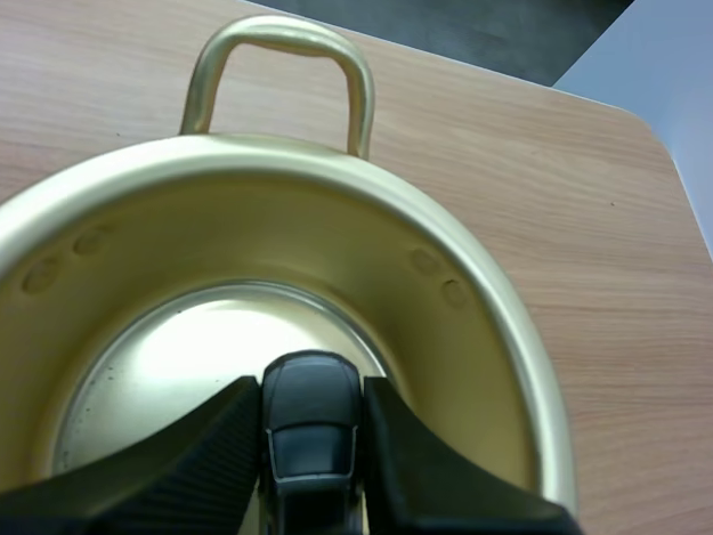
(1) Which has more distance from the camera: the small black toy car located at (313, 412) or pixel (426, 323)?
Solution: pixel (426, 323)
